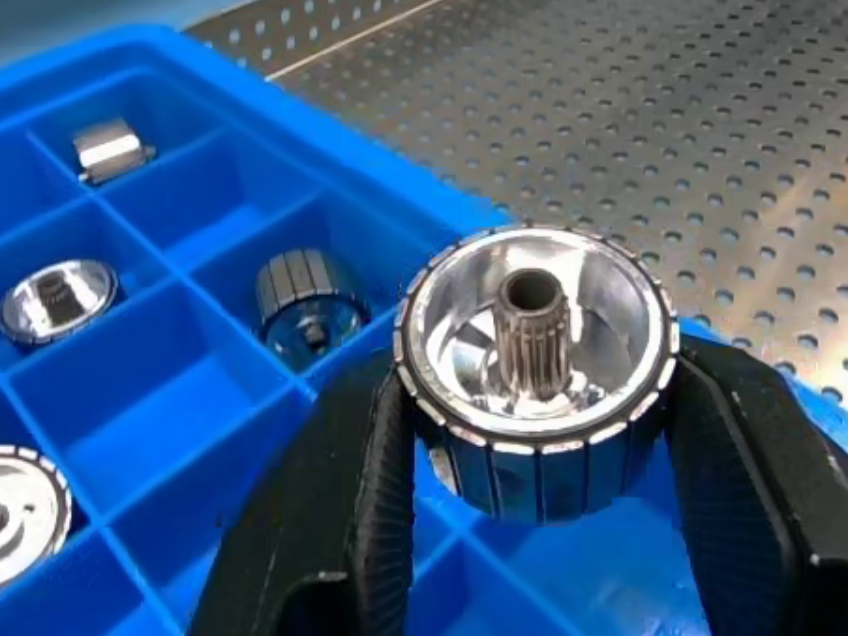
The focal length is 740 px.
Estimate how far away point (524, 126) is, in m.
0.347
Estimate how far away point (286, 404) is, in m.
0.185
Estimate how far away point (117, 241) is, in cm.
25.0
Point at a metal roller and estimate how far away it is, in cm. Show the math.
Location: (539, 372)
Opposite edges: (510, 517), (552, 228)
Size in the image = √((552 − 510)² + (517 − 228)²) = 292 px
Actual size ≈ 3.7 cm
Depth = focal length × actual size / size in the image = 740 × 3.7 / 292 = 9.4 cm
